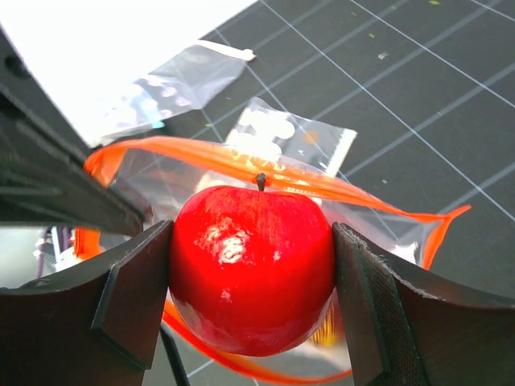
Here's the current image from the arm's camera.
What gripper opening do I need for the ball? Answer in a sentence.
The real width of the ball is roughly 67 millimeters.
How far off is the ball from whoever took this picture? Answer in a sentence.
The photo places the ball at a depth of 111 millimeters.
